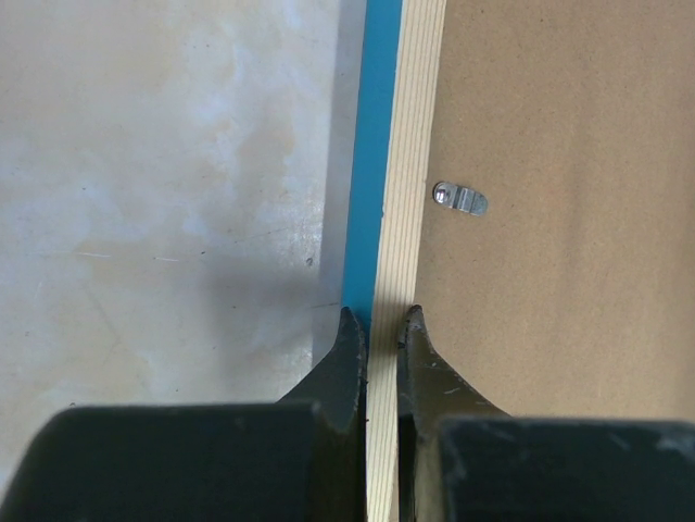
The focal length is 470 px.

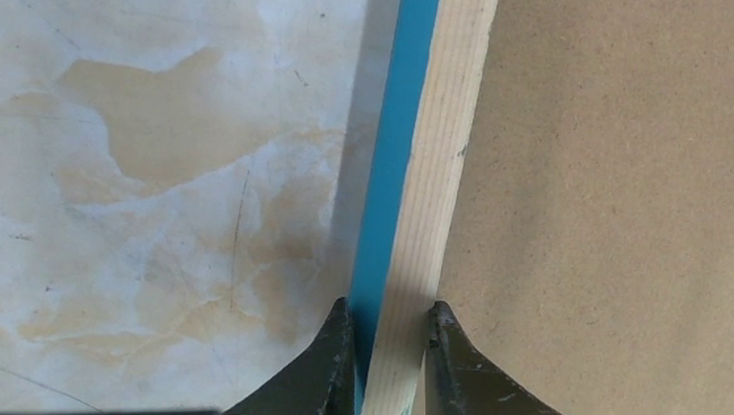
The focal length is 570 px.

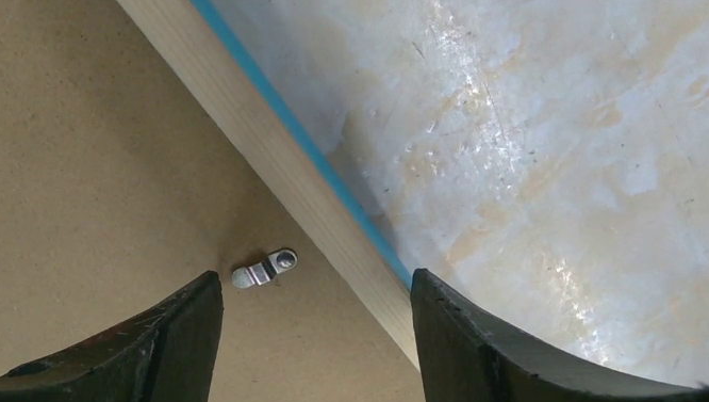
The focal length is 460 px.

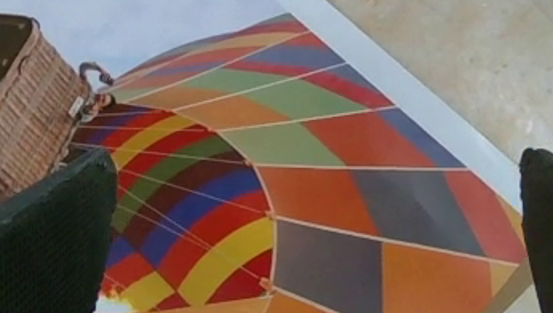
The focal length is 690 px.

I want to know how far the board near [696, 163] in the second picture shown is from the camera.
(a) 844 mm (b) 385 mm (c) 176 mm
(c)
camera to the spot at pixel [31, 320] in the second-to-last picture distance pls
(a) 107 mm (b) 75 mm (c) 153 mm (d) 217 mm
(c)
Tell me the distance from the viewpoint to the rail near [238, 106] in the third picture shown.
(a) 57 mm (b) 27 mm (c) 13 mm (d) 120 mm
(d)
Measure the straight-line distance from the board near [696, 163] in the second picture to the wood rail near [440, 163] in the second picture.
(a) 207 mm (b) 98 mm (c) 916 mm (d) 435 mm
(b)
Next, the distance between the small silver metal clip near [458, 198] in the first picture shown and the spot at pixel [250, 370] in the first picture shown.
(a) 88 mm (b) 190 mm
(a)
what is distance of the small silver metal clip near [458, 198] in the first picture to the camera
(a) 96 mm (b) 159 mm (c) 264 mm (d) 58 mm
(b)
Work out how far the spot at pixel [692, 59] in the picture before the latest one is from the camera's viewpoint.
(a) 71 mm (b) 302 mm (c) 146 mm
(c)
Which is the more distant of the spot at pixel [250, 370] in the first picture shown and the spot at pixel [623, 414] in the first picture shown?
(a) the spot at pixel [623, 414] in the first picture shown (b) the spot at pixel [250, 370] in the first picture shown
(b)
